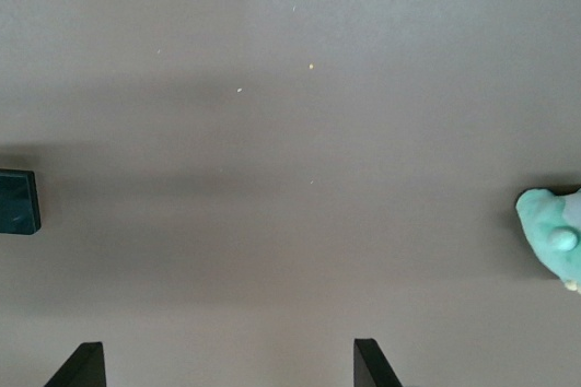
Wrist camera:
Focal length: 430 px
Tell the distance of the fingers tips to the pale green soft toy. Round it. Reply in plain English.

Distance from the claw tips to the pale green soft toy is estimated at 41 centimetres.

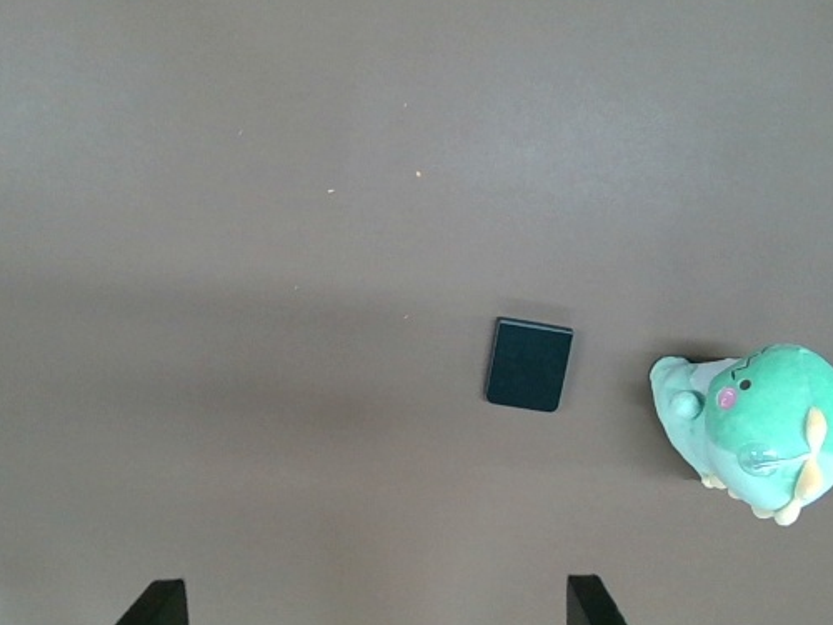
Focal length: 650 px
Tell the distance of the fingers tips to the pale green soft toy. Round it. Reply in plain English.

Distance from the claw tips to the pale green soft toy is estimated at 39 centimetres.

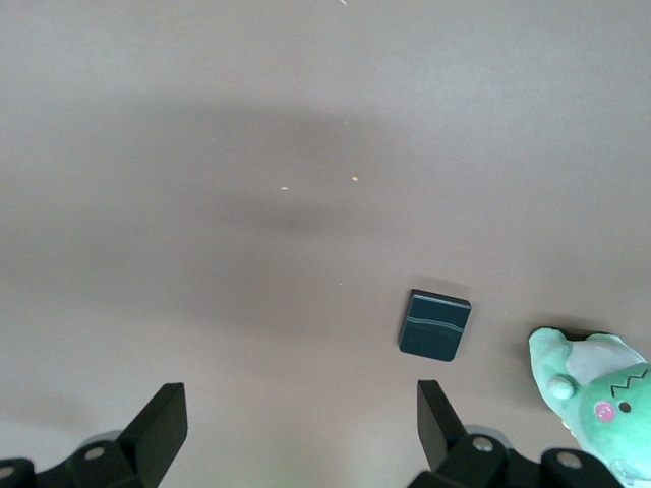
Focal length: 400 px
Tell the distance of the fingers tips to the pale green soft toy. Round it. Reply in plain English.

Distance from the claw tips to the pale green soft toy is estimated at 34 centimetres.

